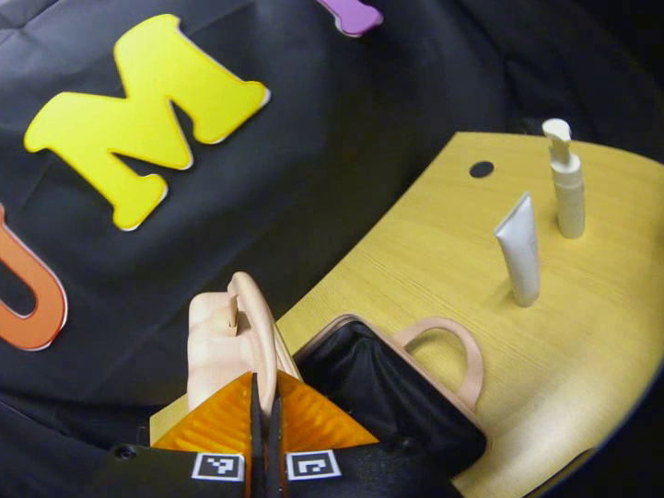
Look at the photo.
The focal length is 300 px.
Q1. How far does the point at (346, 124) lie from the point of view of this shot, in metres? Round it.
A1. 0.45 metres.

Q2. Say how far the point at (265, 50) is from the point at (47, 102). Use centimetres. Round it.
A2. 38 centimetres.

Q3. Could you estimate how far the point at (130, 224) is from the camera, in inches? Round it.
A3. 14 inches.

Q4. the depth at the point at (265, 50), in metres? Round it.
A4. 0.36 metres.

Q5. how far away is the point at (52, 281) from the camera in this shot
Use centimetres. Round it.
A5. 31 centimetres.

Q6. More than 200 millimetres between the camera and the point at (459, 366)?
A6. Yes.

